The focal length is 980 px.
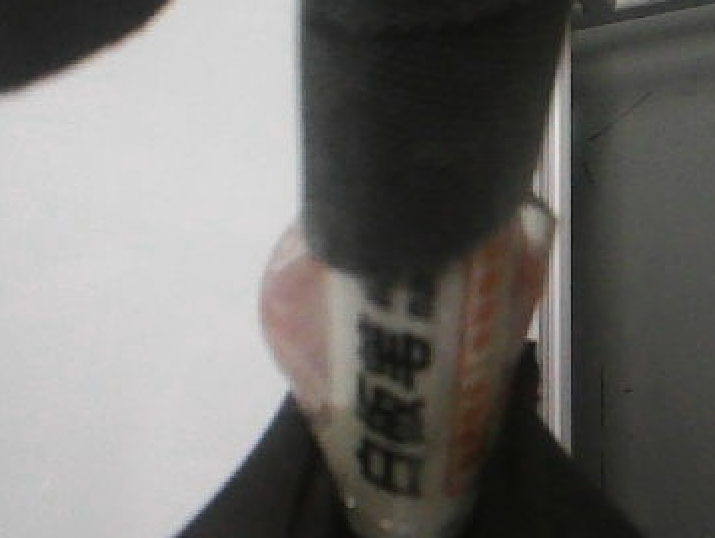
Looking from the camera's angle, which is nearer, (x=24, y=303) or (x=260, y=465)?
(x=260, y=465)

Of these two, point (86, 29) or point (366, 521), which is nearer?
point (86, 29)

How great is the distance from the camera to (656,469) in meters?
1.088

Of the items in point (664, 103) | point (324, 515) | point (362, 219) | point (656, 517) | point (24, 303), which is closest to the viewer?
point (362, 219)

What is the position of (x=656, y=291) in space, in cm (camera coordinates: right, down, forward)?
(35.3, 2.6, 114.5)

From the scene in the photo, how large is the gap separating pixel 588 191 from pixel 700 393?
0.291 meters

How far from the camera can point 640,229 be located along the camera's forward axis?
117.5cm

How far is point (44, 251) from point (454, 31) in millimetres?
299

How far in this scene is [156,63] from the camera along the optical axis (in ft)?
1.194

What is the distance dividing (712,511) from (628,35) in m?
0.606

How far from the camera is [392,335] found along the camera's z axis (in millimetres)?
81

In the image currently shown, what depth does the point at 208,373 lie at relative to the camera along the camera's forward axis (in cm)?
35.5

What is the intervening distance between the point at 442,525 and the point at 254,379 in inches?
10.52

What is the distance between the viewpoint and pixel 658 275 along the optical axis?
114.9cm

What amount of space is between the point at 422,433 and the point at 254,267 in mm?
281

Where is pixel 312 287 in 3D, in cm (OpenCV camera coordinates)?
(-0.4, 0.2, 8.4)

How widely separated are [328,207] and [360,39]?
16 millimetres

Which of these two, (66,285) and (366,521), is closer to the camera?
(366,521)

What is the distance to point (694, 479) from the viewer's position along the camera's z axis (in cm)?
106.4

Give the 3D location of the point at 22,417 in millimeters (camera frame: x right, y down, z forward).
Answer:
(-109, 48, 329)

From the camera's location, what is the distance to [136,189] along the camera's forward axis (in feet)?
1.163

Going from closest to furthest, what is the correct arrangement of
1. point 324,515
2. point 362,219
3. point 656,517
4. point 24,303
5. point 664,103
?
point 362,219 < point 324,515 < point 24,303 < point 656,517 < point 664,103

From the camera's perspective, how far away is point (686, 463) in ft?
3.521
